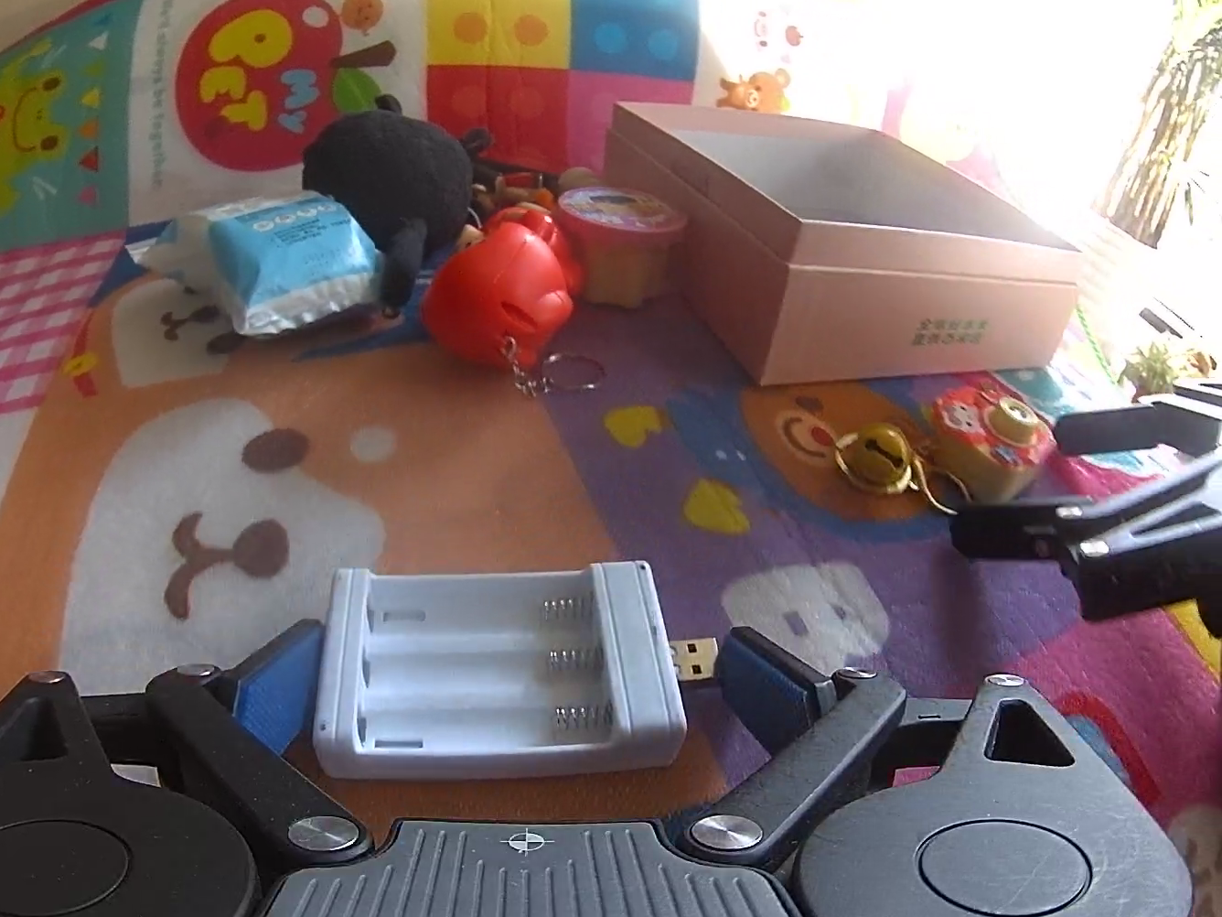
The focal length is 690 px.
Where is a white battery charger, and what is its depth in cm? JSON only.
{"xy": [498, 674], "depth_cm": 13.5}
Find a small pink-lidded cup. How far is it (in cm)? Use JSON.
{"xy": [617, 234], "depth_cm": 25.8}
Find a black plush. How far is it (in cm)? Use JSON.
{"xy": [392, 180], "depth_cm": 27.8}
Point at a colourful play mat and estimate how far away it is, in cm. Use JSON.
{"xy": [63, 505], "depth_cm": 19.0}
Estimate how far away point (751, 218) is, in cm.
23.7
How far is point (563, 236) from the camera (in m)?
0.262
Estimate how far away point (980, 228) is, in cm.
31.5
